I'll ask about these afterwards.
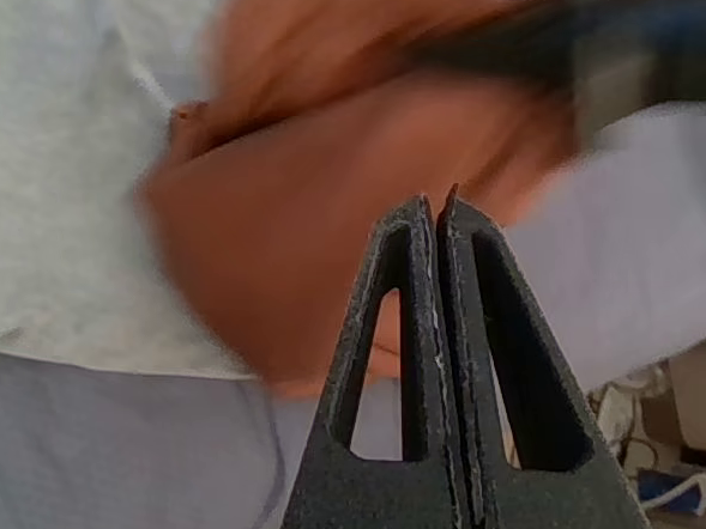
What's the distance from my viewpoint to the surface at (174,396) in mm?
500
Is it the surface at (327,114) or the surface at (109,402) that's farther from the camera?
surface at (109,402)
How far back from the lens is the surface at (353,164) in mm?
312
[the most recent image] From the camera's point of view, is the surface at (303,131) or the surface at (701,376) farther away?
surface at (701,376)
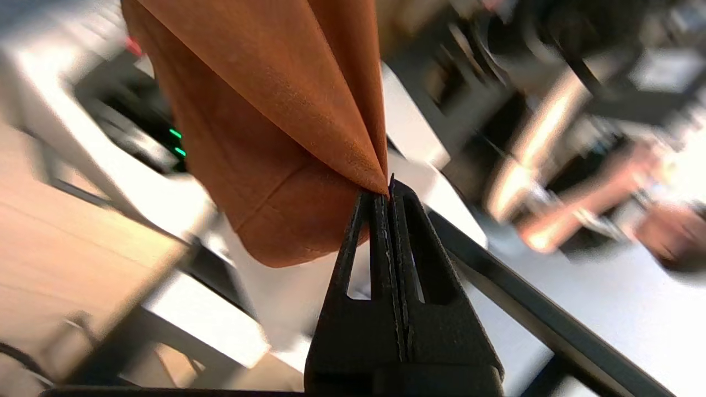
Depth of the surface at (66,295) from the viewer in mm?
1081
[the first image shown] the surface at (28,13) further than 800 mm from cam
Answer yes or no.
no
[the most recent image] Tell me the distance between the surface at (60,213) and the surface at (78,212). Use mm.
38
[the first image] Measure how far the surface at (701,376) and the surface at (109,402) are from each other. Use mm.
1334
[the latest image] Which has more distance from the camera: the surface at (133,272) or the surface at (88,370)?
surface at (133,272)
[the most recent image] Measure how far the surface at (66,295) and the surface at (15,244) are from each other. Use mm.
222
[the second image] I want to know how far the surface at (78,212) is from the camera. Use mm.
995
